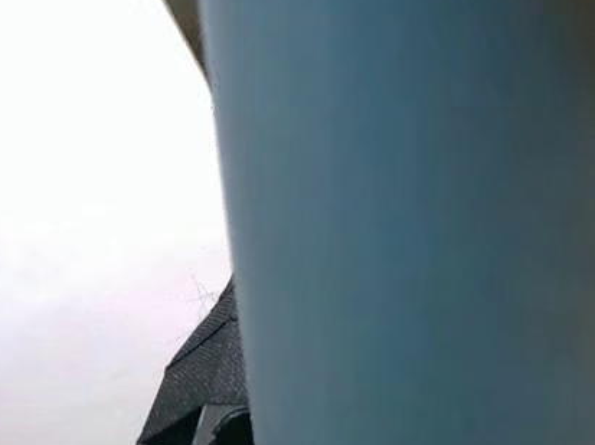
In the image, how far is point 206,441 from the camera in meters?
0.069

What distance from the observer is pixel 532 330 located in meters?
0.055

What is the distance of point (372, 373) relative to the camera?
0.193 feet

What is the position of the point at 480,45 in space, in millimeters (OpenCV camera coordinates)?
(15, -14, 45)

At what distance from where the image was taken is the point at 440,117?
0.049 m

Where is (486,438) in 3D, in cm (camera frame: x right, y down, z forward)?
(2.0, 2.2, 6.0)

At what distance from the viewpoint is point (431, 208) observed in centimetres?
4.8

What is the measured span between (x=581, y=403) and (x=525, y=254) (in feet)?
0.064

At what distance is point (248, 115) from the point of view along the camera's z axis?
0.191ft

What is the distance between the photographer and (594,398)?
59 millimetres

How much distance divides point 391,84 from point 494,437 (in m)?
0.038

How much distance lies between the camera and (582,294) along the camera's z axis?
54 mm

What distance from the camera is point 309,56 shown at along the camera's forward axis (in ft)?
0.169

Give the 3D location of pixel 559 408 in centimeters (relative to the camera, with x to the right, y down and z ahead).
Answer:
(2.8, 2.0, 6.0)

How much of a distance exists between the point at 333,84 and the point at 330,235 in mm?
14

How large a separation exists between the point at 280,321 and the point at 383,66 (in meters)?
0.030

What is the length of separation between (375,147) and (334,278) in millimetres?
13
